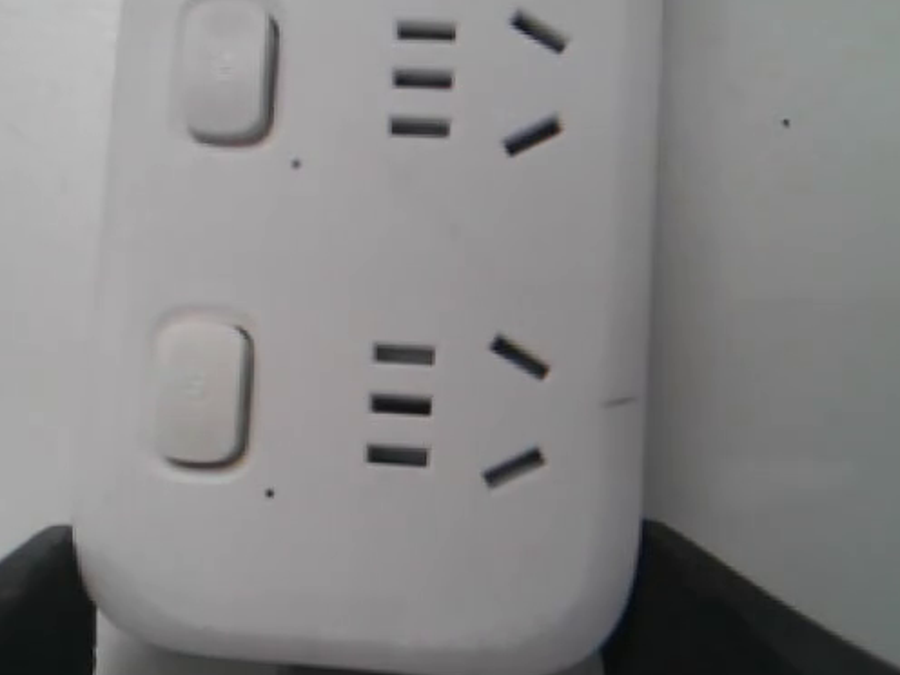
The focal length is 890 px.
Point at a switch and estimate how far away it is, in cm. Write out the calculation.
Position in the image: (229, 35)
Edge pixels: (178, 71), (273, 71)
Span in the image = 273 − 178 = 95 px
Physical span ≈ 1.3 cm
Depth = focal length × physical span ÷ span in the image = 890 × 1.3 ÷ 95 = 12.2 cm
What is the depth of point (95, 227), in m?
0.145
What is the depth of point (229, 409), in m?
0.112
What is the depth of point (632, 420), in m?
0.110
